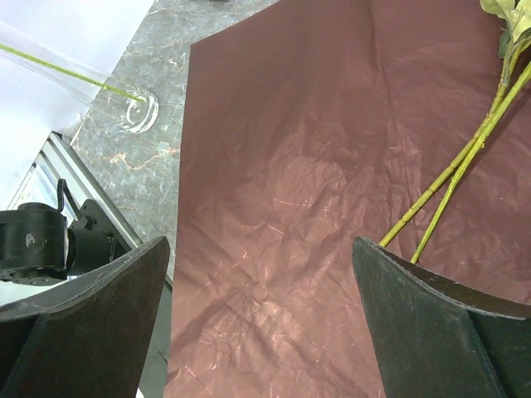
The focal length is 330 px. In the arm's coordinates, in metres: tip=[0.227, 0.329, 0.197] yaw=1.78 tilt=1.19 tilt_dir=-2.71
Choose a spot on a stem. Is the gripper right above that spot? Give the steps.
Stem: at (524, 78)
Going straight down, the gripper lands at: (354, 266)
Error right in the image ~ 0.146 m
Error up in the image ~ 0.132 m
Image right, in the arm's axes = (cos(yaw), sin(yaw)) = (cos(1.78), sin(1.78)) = (-0.208, 0.978)
Image up, in the arm's axes = (-sin(yaw), cos(yaw)) = (-0.978, -0.208)
Move = error right * image right + error up * image up = 0.146 * (-0.208, 0.978) + 0.132 * (-0.978, -0.208) = (-0.159, 0.115) m
Goal = tip + move = (0.227, 0.329) + (-0.159, 0.115) = (0.068, 0.444) m
Distance to move = sqrt((-0.159)**2 + 0.115**2) = 0.196 m
Lined up (within 0.02 m)? 0.196 >= 0.02, so no
